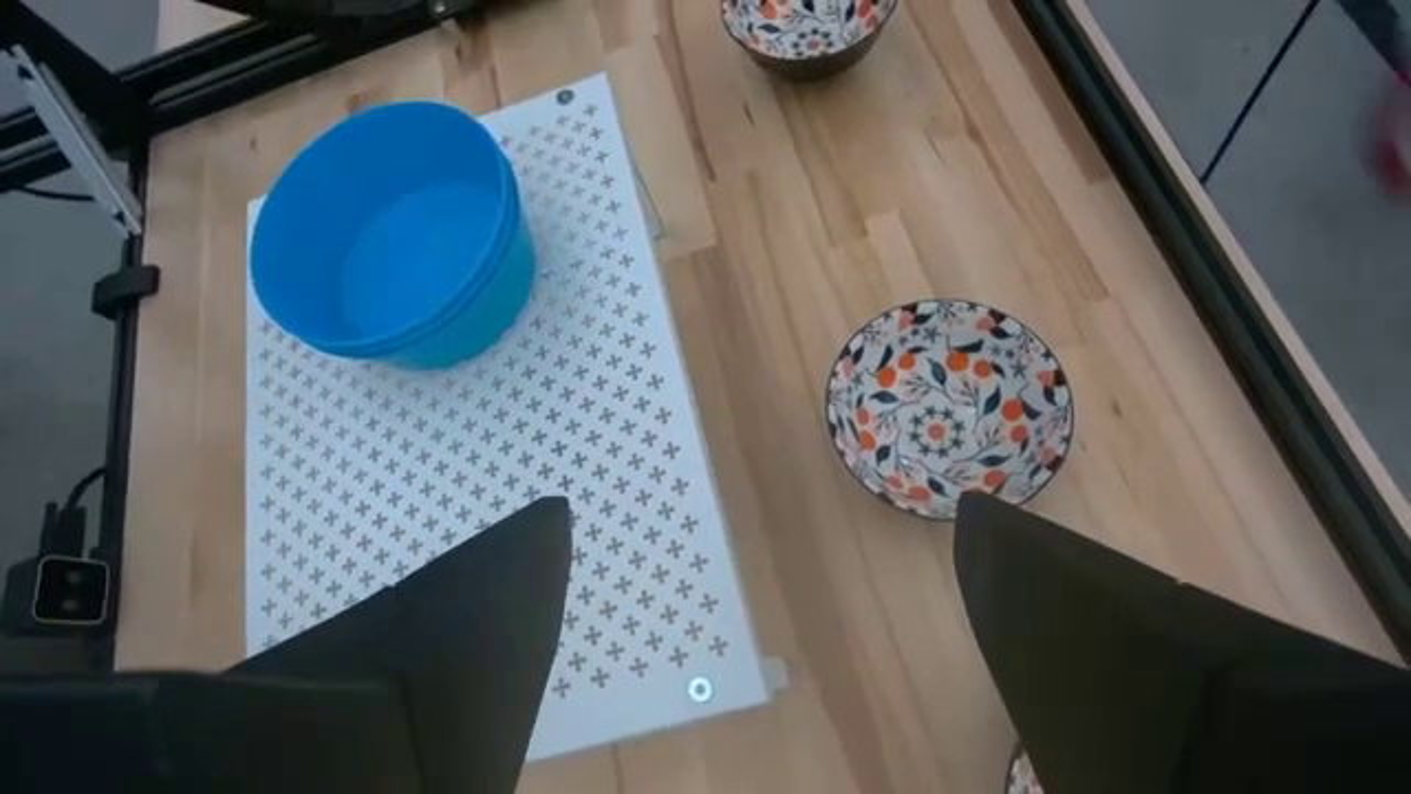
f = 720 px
1. Edge to edge, how wide is the plain blue mini bowl at (389, 250)?
12.1cm
2. Camera distance of the floral mini bowl at (949, 411)?
41.0cm
